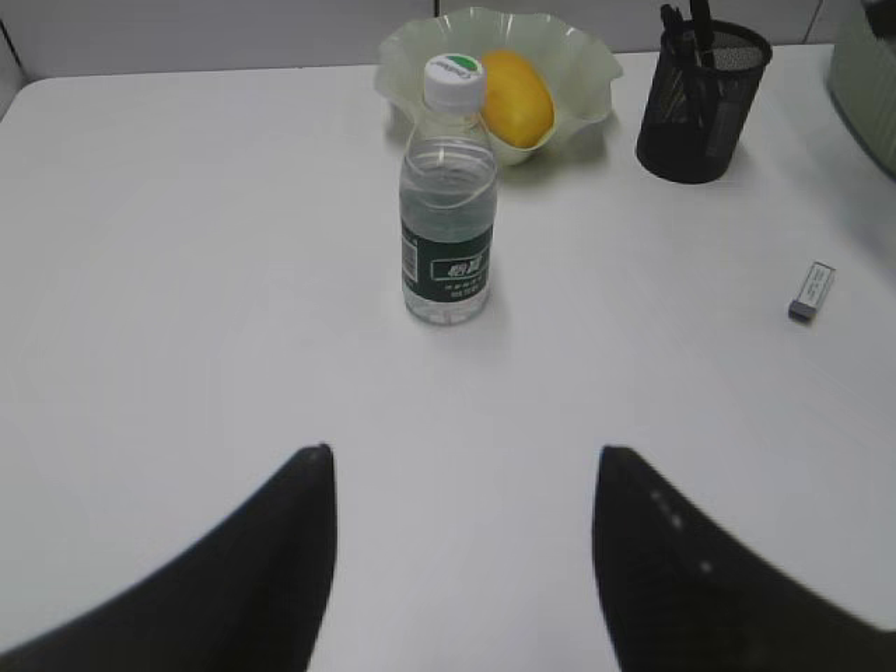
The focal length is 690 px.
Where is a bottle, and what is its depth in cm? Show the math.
Position in the image: (450, 171)
Endpoints: (399, 189), (496, 189)
Size in pixels = 496 - 399 = 97 px
True size ≈ 5.6 cm
Distance = focal length × true size / size in pixels = 690 × 5.6 / 97 = 39.8 cm
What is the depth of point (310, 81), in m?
0.66
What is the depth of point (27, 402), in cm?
41.2
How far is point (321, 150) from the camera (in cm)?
58.8
